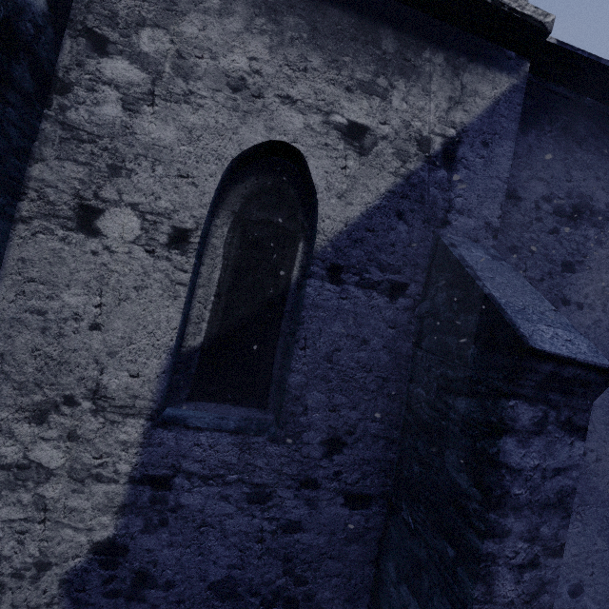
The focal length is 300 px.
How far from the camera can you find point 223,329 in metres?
3.07

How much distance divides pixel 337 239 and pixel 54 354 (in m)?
2.61

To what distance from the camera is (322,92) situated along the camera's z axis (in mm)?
2920

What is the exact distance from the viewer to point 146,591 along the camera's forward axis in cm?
260

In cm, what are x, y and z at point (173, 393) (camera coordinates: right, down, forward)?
(-128, 87, 299)

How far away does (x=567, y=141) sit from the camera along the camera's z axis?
385cm

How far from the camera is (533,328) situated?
2.02m

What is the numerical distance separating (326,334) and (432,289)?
110 centimetres

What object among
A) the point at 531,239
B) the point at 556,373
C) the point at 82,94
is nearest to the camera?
the point at 556,373

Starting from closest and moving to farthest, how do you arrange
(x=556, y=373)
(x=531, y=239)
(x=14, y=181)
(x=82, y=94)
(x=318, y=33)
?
1. (x=556, y=373)
2. (x=14, y=181)
3. (x=82, y=94)
4. (x=318, y=33)
5. (x=531, y=239)

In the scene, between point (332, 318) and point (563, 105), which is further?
point (563, 105)

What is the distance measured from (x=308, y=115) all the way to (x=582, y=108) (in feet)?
12.2

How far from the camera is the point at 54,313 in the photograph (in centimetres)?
249

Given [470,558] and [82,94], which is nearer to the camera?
[470,558]

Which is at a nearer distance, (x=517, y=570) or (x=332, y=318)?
(x=517, y=570)

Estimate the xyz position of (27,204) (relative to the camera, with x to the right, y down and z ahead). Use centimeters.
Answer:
(-224, -81, 246)

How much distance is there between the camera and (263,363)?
314 centimetres

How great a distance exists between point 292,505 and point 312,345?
1492 millimetres

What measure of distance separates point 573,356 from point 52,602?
430 centimetres

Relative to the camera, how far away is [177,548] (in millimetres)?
2645

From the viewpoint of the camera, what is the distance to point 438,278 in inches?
113

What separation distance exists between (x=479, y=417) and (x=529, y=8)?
378cm

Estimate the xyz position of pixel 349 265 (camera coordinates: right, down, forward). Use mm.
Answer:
(438, -383, 2953)
